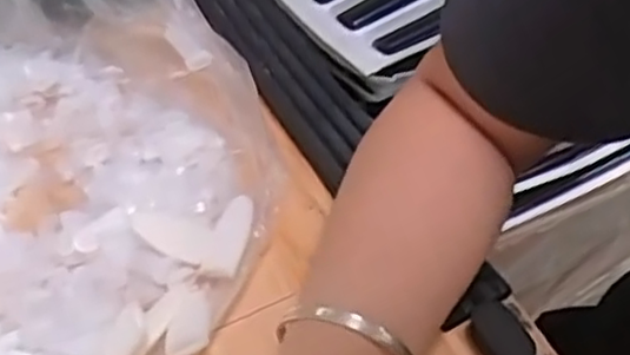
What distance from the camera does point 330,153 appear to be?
0.479 meters

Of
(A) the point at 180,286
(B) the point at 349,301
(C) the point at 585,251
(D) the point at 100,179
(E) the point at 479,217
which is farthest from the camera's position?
(C) the point at 585,251

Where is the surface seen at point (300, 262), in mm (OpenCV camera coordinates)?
(-8, 46, 432)

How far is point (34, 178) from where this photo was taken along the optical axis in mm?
489

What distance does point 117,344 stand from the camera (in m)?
0.377

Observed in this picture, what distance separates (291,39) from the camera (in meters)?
0.569

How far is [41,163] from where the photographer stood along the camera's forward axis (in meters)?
0.496

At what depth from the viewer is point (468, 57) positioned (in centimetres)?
37.2

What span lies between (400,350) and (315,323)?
37 mm

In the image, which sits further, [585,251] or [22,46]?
[585,251]

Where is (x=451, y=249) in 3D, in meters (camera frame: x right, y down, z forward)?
(0.061, 0.032, 0.360)

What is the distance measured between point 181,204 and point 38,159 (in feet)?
0.386

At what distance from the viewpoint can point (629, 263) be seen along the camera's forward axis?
0.977m

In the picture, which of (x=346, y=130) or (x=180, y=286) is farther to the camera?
(x=346, y=130)

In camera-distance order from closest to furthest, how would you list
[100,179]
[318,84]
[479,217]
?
[479,217] → [100,179] → [318,84]

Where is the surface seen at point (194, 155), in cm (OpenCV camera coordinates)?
(-7.1, -1.3, 47.3)

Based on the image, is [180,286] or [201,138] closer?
[180,286]

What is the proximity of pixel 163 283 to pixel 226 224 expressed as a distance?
46 mm

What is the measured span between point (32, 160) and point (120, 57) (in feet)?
0.292

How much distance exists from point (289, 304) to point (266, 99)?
0.463 ft

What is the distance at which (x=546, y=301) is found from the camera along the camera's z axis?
929 mm

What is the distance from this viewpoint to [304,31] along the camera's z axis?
0.581 meters

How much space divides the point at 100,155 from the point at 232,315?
145 millimetres
